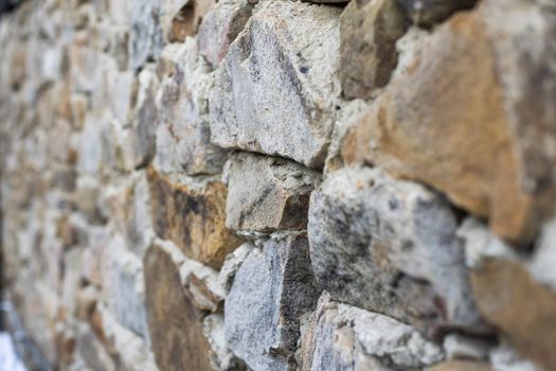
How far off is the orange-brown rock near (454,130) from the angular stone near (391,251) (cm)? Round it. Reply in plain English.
The distance of the angular stone near (391,251) from the orange-brown rock near (454,130) is about 19 centimeters.

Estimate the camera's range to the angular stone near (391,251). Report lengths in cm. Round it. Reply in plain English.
The distance between the lens and the angular stone near (391,251) is 121 centimeters.

